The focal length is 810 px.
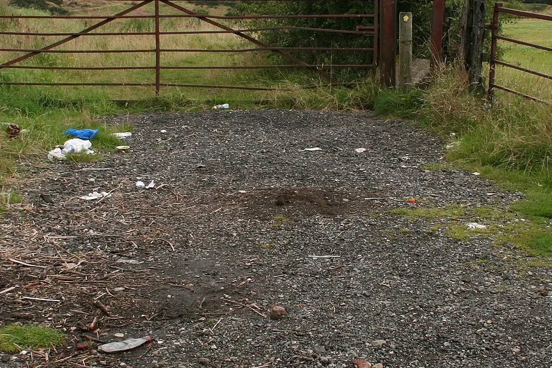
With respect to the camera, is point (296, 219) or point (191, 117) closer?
point (296, 219)

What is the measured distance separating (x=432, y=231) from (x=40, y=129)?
5215 mm

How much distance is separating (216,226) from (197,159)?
2430mm

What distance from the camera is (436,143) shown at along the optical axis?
29.7 ft

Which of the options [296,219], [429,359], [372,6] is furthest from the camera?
[372,6]

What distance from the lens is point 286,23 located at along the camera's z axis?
47.3ft

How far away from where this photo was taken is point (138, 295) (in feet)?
15.4

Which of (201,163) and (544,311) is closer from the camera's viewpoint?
(544,311)

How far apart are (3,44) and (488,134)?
12607 millimetres

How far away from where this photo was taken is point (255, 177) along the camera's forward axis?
7.58 m

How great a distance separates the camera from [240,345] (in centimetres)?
403

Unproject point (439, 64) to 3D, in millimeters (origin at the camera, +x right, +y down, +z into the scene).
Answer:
(2146, -1566, 10471)

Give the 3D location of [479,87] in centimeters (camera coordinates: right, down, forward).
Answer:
(255, -121, 994)

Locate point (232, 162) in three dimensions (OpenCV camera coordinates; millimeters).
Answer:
(-429, -221, 8238)

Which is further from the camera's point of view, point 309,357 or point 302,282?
point 302,282

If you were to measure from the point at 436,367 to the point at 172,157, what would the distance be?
17.2 feet

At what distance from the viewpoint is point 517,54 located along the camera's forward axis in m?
18.8

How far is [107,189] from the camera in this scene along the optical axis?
721cm

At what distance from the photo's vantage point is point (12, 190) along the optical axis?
22.1 feet

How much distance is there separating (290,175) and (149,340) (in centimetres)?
369

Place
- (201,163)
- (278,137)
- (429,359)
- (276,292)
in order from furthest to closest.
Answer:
(278,137)
(201,163)
(276,292)
(429,359)

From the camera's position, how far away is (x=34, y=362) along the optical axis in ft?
12.8

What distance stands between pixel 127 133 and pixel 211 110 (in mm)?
2245
